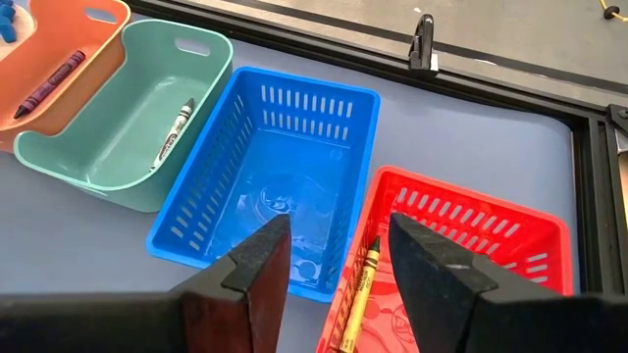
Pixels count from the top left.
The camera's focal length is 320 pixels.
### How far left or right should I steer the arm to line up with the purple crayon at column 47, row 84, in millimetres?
It's 256 millimetres to the left.

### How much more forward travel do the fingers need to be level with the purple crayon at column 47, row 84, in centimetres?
Roughly 20.6 centimetres.

